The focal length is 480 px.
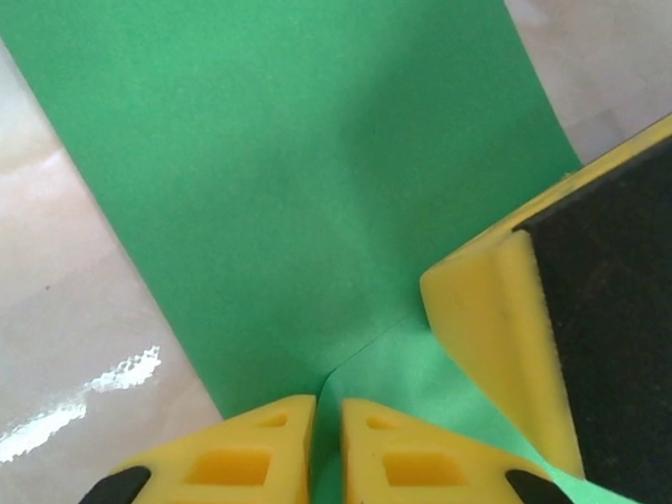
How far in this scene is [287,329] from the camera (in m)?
0.093

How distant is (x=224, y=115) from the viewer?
9.1cm

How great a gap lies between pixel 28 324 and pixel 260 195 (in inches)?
1.88

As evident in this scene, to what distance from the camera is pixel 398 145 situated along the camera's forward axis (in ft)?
0.324

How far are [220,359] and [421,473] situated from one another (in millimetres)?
41

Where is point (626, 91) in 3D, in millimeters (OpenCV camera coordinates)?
(68, -38, 112)

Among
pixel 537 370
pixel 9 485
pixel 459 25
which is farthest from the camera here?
pixel 459 25

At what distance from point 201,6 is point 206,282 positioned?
0.175ft

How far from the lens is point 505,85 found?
0.344 ft

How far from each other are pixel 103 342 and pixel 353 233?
51 mm

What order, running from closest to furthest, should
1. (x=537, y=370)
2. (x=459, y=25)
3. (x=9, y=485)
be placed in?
1. (x=537, y=370)
2. (x=9, y=485)
3. (x=459, y=25)

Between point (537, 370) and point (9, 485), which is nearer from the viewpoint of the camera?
point (537, 370)

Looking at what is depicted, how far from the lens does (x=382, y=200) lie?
0.098 meters

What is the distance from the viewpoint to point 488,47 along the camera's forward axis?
0.104 meters

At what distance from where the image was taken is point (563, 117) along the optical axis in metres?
0.108

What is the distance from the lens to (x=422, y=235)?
0.099m

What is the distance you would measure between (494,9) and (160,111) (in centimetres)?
7.5

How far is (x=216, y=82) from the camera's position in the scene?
0.091 metres

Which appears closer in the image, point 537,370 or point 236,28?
point 537,370

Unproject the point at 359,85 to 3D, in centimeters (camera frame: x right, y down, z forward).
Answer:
(0.5, -3.4, 9.7)

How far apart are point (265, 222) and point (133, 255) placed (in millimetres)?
25

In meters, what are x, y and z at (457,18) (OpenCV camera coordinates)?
(0.026, -0.051, 0.103)
